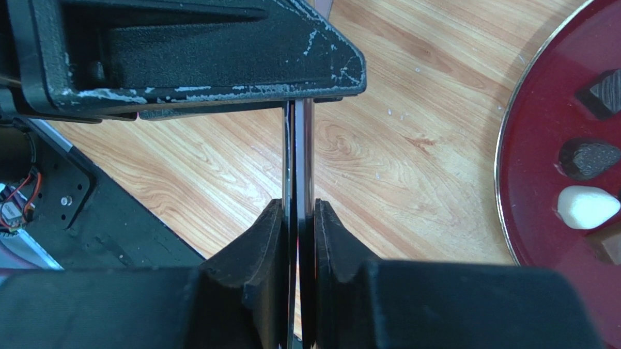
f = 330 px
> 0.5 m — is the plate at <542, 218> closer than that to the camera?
yes
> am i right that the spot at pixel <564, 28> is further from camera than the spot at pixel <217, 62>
yes
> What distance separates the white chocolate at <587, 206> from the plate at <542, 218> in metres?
0.029 m
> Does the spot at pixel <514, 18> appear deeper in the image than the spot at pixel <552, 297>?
yes
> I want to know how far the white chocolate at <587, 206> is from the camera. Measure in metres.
0.233 m
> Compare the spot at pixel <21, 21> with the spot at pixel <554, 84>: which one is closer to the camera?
the spot at pixel <21, 21>
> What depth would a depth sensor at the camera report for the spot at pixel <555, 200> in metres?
0.252 m
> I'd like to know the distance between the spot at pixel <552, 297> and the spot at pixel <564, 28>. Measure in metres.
0.270 m
